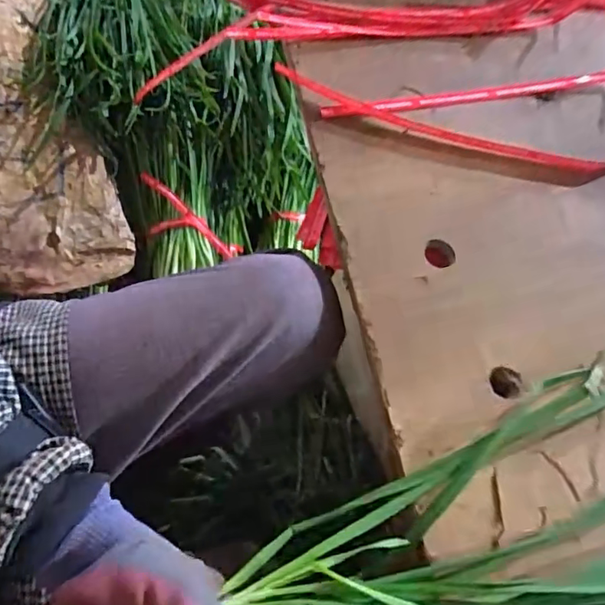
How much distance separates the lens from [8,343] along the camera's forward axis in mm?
355

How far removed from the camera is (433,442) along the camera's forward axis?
0.359m

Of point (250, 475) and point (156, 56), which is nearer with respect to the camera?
point (156, 56)

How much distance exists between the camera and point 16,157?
0.573 meters

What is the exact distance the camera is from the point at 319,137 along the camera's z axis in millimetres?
436

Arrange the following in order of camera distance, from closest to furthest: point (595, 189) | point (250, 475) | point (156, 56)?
point (595, 189), point (156, 56), point (250, 475)

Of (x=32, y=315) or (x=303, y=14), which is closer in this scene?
(x=32, y=315)

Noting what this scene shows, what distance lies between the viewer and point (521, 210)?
43.1cm

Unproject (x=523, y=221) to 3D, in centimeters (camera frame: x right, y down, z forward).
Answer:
(16.0, -6.3, 42.8)

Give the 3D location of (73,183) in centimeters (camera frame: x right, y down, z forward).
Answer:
(-28.8, -14.9, 60.9)

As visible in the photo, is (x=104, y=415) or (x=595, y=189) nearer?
(x=104, y=415)

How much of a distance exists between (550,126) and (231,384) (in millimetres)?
334

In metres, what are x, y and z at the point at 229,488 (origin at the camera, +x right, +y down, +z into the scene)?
(-0.100, 0.237, 0.691)

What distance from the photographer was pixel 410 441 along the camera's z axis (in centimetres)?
35.8

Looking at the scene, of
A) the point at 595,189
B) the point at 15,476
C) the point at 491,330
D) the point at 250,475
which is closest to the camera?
the point at 15,476

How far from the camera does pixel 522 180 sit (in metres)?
0.441

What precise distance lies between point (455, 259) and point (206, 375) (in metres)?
0.199

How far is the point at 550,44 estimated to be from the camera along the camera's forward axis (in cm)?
49.3

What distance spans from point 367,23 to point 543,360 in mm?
321

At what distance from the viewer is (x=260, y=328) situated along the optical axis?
0.377 m

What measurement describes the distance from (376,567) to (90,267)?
1.526 ft

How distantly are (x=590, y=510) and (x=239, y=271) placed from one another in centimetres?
26.1

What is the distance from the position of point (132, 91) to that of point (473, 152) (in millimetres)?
416
